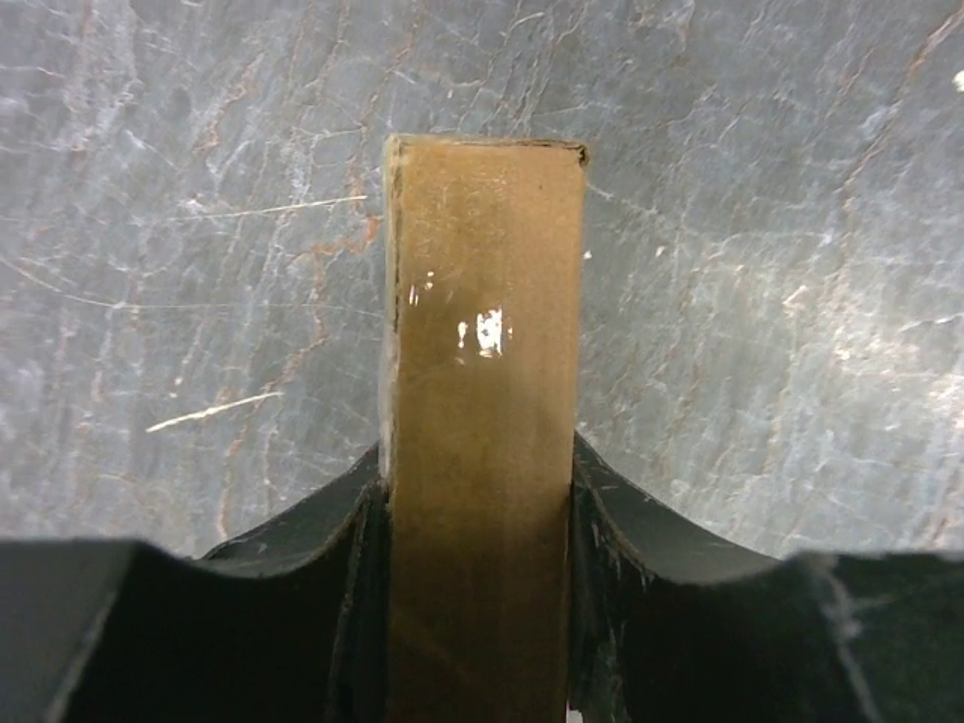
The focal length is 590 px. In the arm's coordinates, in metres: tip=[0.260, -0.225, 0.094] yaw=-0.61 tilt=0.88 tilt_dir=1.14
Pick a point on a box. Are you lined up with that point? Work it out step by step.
Box: pixel (482, 332)
Spot straight below the gripper: (482, 440)
Offset right in the picture ≈ 0.012 m
Offset up in the picture ≈ 0.024 m
Picture right, in the arm's axes = (cos(yaw), sin(yaw)) = (cos(-0.61), sin(-0.61)) = (0.820, -0.573)
Picture up, in the arm's axes = (-sin(yaw), cos(yaw)) = (0.573, 0.820)
Move = offset right * picture right + offset up * picture up = 0.012 * (0.820, -0.573) + 0.024 * (0.573, 0.820) = (0.024, 0.013) m
Goal = tip + move = (0.260, -0.225) + (0.024, 0.013) = (0.284, -0.212) m
Length of the move = sqrt(0.024^2 + 0.013^2) = 0.027 m
Lined up (within 0.02 m)? 0.027 >= 0.02, so no
